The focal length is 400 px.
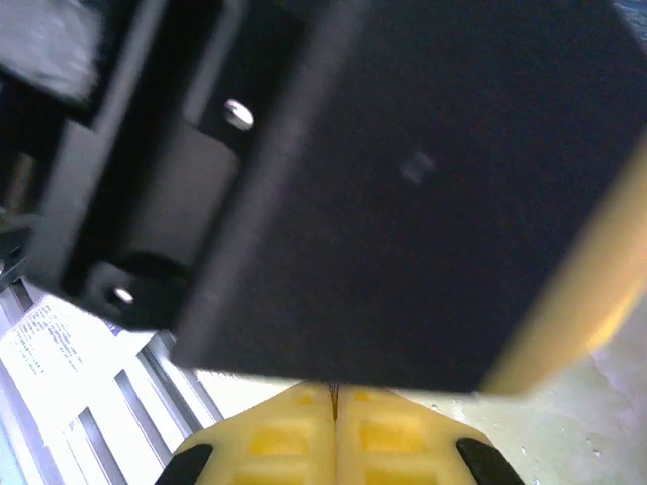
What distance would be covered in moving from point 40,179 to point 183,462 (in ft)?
0.146

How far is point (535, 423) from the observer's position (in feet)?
0.628

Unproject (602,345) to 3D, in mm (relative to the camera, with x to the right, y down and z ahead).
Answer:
(140, 52, 198)

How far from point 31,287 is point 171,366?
12.6cm

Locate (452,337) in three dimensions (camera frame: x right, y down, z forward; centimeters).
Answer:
(1.3, 1.0, 4.0)

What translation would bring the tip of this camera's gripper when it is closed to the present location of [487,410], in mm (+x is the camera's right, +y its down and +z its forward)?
(80, 48, 104)

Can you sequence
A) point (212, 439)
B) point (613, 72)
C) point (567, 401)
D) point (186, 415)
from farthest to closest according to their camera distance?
point (186, 415) → point (567, 401) → point (212, 439) → point (613, 72)

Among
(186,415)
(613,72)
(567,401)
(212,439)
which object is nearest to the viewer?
(613,72)

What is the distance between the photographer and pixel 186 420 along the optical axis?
0.223 m

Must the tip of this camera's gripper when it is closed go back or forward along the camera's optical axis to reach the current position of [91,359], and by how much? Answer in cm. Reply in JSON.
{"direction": "forward", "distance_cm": 12.9}

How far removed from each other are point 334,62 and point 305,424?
61mm

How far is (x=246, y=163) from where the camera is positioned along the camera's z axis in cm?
4.2

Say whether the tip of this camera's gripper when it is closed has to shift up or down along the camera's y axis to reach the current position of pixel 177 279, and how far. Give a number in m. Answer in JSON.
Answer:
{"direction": "up", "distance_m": 0.032}

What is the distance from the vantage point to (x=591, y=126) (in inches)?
1.41

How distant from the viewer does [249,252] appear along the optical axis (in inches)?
1.52

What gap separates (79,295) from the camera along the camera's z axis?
4.8cm

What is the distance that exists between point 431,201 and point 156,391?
9.59 inches

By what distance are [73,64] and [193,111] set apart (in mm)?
13

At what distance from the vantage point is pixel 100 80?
0.040m

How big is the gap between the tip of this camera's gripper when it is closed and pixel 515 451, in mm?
146

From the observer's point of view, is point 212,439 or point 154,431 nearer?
point 212,439

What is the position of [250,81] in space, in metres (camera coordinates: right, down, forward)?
(-0.008, -0.017, 0.040)

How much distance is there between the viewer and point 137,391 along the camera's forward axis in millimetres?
235

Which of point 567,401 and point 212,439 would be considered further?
point 567,401

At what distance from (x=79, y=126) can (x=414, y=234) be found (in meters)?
0.037

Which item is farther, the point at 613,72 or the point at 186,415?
the point at 186,415

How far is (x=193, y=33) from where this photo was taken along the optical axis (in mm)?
43
